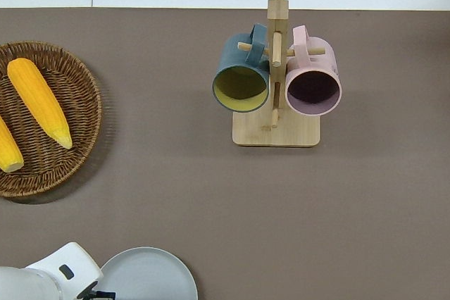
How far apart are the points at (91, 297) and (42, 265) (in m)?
0.12
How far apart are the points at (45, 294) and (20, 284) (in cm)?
5.5
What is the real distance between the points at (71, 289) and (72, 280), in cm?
1.1
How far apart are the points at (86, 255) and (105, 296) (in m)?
0.13
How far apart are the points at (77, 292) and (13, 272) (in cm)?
10.1
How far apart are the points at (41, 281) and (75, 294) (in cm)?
5.0
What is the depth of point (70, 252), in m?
0.64
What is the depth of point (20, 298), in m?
0.53
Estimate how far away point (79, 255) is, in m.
0.65
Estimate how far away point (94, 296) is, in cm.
72.6
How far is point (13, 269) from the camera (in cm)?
55.5
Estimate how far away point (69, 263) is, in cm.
63.8
